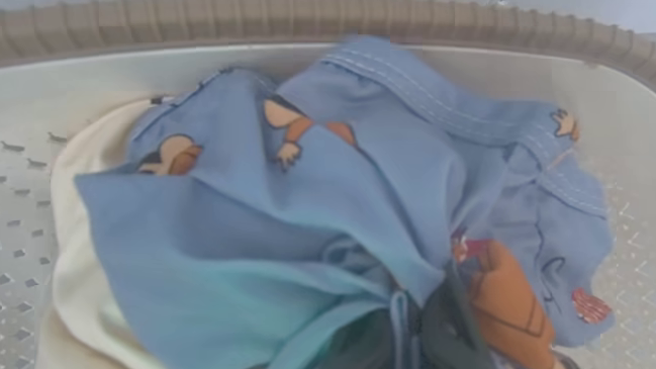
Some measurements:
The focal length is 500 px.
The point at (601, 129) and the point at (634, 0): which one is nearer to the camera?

The point at (601, 129)

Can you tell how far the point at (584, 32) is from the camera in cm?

13.4 centimeters

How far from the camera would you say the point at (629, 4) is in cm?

23.3 centimeters

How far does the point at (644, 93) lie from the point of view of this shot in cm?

14.9 centimeters

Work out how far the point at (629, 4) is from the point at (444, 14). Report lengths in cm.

17.1 centimeters

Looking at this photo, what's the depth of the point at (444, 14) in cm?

12.6 centimeters

